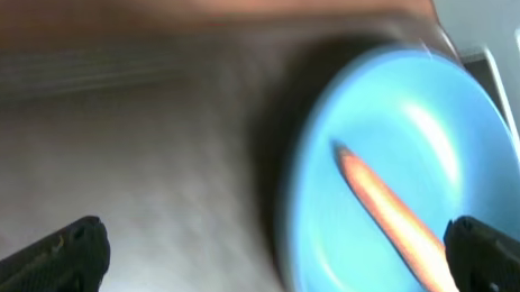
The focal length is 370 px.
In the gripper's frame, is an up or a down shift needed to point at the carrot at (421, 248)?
down
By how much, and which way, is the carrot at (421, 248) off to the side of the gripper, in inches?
3.7 inches to the right
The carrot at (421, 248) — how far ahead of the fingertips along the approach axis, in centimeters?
10.0 centimeters
